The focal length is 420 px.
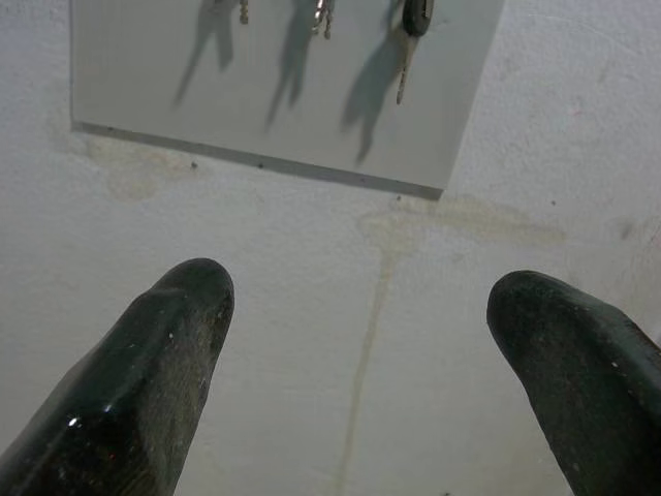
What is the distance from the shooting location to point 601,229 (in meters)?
0.392

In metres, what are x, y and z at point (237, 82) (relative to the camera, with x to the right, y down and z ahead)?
(-0.074, -0.129, 0.321)

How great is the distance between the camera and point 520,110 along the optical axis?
34.3 centimetres

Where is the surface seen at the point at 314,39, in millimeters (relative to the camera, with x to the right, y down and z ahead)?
(-14, -156, 310)

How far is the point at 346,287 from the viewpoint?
15.97 inches

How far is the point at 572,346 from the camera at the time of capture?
0.073 m

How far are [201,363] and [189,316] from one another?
0.013m

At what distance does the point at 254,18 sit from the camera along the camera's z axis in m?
0.303

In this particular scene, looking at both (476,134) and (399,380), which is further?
(399,380)

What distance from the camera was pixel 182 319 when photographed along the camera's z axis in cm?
7.3

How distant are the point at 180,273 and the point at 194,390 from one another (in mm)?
24

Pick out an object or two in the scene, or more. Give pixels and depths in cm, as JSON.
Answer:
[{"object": "black-headed key", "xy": [415, 16], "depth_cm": 30.3}]

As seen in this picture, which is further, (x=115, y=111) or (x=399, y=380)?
(x=399, y=380)

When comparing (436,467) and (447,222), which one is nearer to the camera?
(447,222)

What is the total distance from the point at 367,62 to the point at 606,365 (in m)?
0.300

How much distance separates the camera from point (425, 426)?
0.486 meters

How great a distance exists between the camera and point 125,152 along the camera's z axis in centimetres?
34.3

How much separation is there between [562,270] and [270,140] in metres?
0.303
